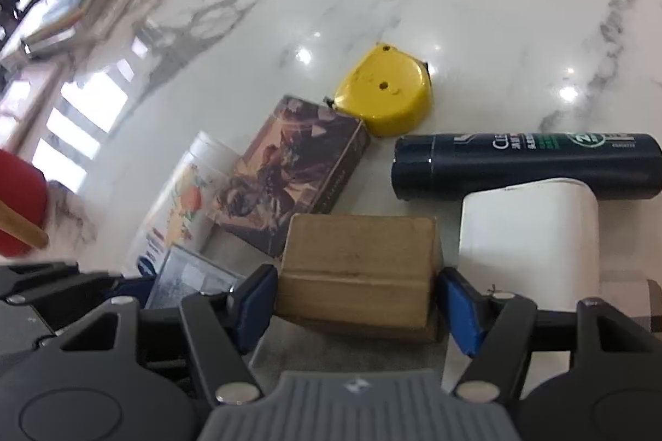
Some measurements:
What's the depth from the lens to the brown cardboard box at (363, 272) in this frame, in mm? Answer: 138
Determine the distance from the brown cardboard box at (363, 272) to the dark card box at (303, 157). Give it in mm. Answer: 91
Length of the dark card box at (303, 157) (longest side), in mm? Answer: 83
